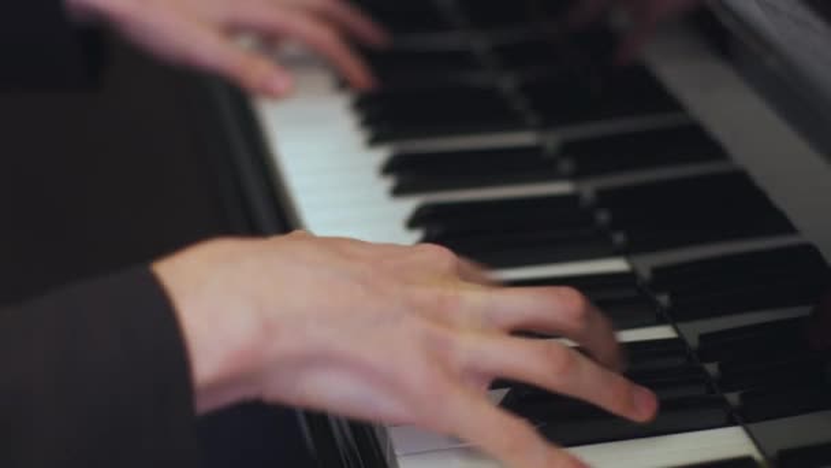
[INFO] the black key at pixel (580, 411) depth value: 25.4 inches
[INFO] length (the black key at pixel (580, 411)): 3.4 inches
